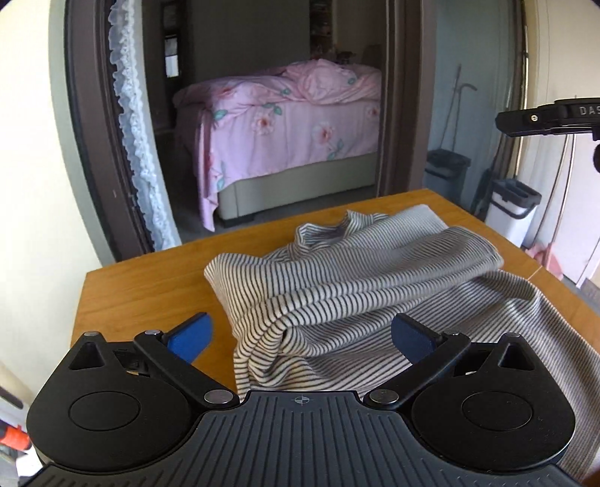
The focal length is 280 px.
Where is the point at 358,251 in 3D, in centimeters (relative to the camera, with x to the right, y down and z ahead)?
(5.6, 0.6, 27.2)

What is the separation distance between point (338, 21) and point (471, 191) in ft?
9.392

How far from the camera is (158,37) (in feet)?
9.037

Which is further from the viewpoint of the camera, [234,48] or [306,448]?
[234,48]

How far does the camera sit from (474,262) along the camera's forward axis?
0.813 ft

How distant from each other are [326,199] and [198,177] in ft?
2.294

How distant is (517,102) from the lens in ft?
3.007

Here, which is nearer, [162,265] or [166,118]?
[162,265]

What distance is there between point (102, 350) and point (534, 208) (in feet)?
4.325

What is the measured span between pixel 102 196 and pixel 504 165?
1.602 m

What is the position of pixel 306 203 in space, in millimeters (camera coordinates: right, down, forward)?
(24, -219, 1466)

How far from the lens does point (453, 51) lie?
1.057 meters

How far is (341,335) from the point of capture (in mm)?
207

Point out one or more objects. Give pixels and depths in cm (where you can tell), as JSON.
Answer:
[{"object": "white bin", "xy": [511, 210], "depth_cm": 85.8}, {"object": "white lace curtain", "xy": [138, 150]}, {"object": "bed", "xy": [285, 124], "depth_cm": 112.8}, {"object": "dark bin", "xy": [446, 169], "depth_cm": 112.7}]

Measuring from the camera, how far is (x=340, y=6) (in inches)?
97.53

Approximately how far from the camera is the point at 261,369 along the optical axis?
0.182 m

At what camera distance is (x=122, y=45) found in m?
0.439

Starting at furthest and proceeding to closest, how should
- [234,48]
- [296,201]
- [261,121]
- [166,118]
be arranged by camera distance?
[166,118], [234,48], [296,201], [261,121]
